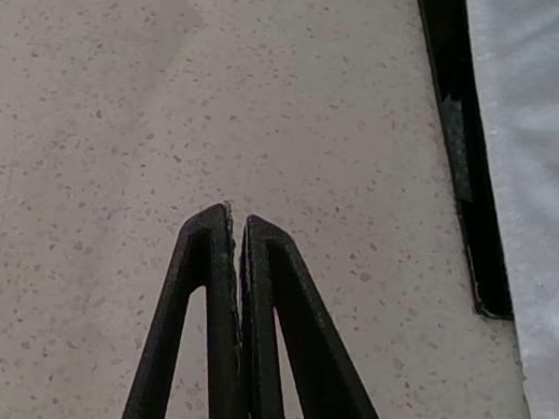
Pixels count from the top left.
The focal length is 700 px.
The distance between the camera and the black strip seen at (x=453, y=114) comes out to 38 centimetres.
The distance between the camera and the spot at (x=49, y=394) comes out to 27 centimetres.
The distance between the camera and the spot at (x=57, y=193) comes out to 32 centimetres.
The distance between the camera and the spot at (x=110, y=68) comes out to 37 centimetres.
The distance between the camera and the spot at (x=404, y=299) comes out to 31 centimetres.
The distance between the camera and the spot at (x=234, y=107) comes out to 36 centimetres.
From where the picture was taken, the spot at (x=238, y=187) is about 33 centimetres away.
